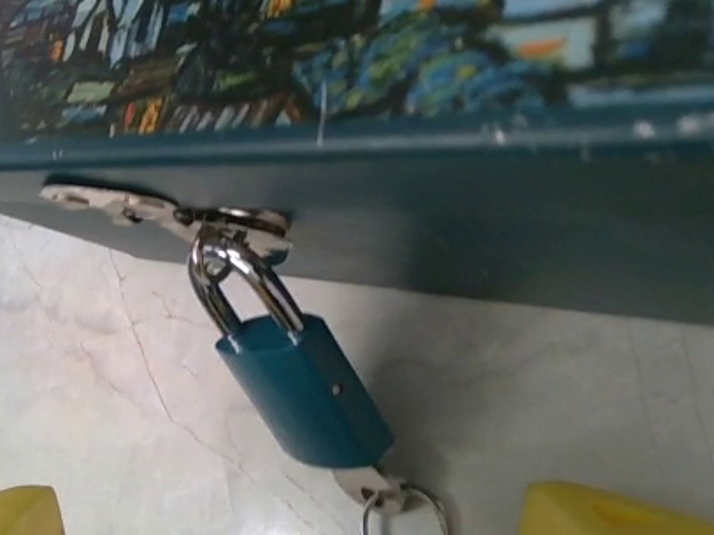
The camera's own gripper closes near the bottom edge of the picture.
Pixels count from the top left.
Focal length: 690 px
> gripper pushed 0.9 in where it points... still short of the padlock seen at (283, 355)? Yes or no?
No.
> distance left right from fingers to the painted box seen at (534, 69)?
Taken left-right from the claw, the painted box seen at (534, 69) is located 15 mm to the right.
